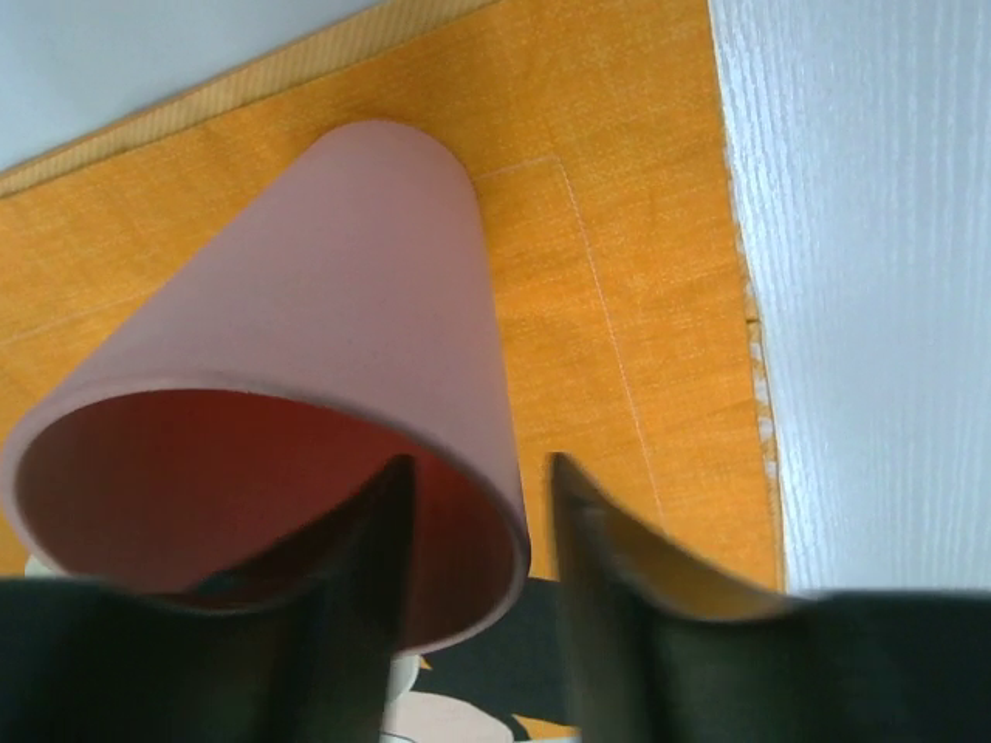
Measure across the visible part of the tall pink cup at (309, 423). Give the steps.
Real size ≈ 8.2 cm
Edges: (173, 279), (493, 618)
Apparent size = √((493 − 173)² + (618 − 279)²) = 466 px
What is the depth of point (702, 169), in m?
0.185
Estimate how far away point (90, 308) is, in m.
0.227
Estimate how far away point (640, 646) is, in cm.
5.8
